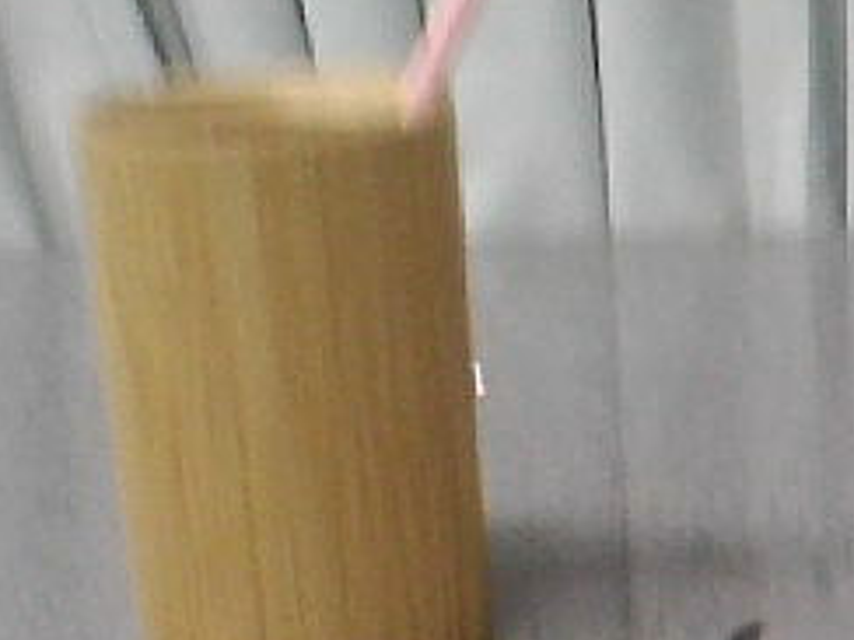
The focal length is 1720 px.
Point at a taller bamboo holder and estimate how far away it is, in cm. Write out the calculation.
Location: (278, 264)
Opposite edges: (114, 421), (470, 388)
Size in the image = √((470 − 114)² + (421 − 388)²) = 358 px
True size ≈ 7.5 cm
Depth = focal length × true size ÷ size in the image = 1720 × 7.5 ÷ 358 = 36.0 cm
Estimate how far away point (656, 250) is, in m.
0.777
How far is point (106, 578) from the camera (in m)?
0.463
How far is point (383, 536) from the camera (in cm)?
37.0
